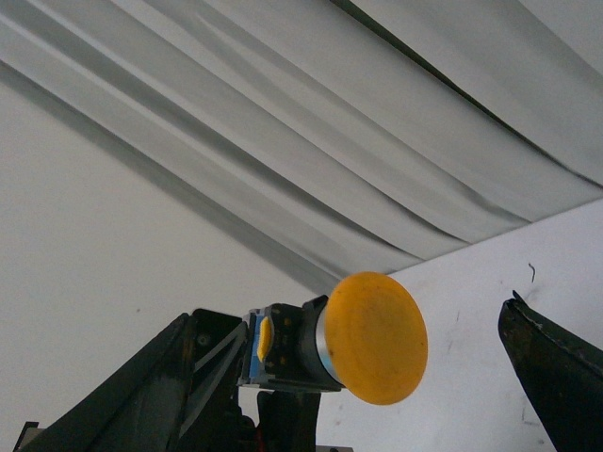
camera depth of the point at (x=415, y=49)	35.5 cm.
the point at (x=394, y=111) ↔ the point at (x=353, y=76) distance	6.2 cm.
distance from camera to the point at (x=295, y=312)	15.7 cm.
